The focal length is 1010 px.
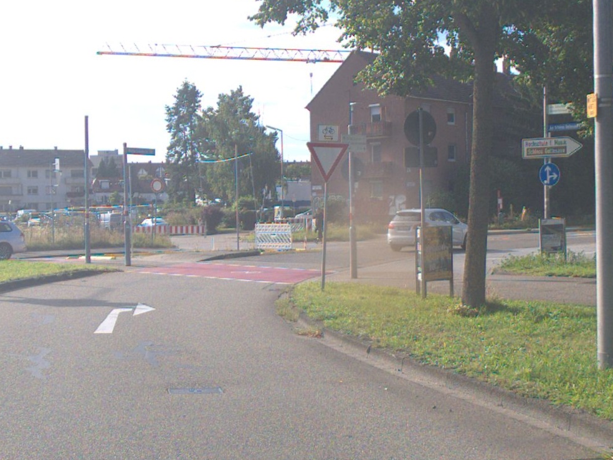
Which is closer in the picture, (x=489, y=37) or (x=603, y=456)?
(x=603, y=456)

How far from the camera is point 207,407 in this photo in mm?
8165

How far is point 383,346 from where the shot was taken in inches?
435

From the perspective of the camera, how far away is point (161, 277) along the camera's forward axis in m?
25.4

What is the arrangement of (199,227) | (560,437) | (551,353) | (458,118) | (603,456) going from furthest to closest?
(458,118) → (199,227) → (551,353) → (560,437) → (603,456)

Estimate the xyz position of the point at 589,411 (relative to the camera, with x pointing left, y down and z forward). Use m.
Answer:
(-2.04, 1.24, 7.37)

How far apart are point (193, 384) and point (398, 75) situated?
348 inches

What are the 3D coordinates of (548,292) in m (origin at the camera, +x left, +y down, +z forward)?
(-4.34, 1.06, 18.29)

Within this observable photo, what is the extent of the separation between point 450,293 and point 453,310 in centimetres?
338

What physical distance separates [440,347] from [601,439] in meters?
3.96

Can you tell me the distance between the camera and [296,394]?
8.87 m

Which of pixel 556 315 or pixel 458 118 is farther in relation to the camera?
pixel 458 118

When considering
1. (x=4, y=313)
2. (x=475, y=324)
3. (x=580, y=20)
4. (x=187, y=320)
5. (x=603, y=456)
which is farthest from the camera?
(x=4, y=313)

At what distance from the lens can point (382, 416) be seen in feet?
25.3

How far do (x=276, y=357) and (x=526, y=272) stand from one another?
13999 millimetres

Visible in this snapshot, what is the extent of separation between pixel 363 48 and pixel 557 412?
10554 mm

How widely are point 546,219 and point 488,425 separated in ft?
207

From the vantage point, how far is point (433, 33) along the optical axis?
17734 mm

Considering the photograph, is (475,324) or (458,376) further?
(475,324)

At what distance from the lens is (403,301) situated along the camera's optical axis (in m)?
16.1

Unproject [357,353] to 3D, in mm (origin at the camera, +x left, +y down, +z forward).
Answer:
(-576, 1337, 11459)

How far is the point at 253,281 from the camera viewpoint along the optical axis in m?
23.7

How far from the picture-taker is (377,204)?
76.4 m
